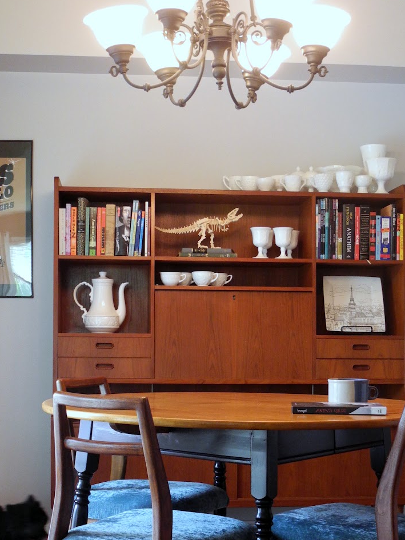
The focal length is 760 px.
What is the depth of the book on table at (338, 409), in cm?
196.5
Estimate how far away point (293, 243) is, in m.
3.76
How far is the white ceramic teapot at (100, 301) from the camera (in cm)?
369.1
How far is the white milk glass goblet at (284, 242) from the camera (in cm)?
370.5
